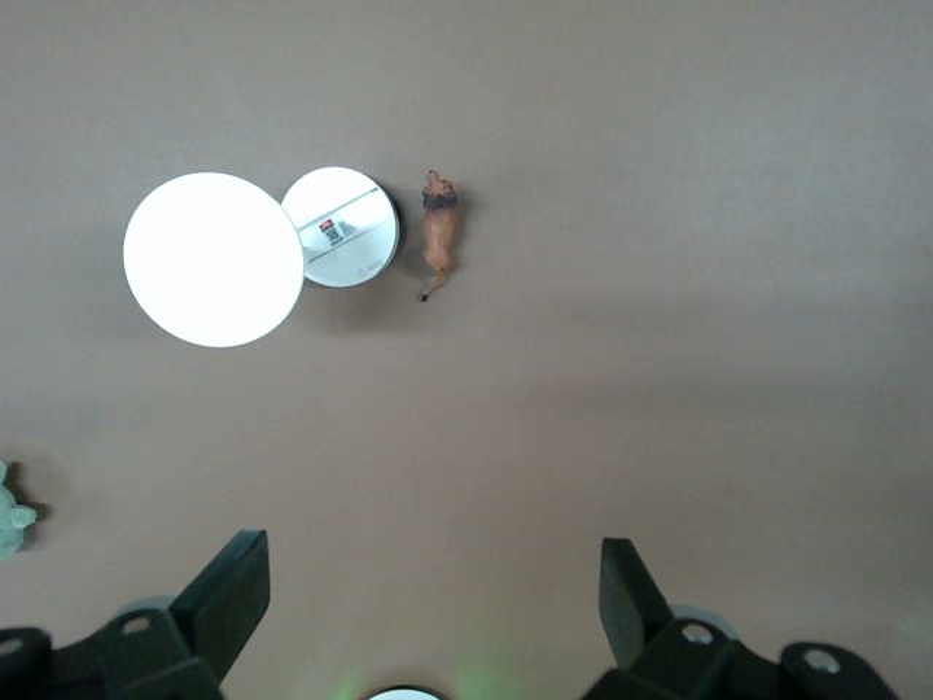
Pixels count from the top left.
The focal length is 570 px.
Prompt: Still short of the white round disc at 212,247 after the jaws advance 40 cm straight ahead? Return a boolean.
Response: false

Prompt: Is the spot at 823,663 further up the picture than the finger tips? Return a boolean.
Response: false

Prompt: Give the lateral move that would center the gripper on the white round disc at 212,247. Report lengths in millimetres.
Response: left 167 mm

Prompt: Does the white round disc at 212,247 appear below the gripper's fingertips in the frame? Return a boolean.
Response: false

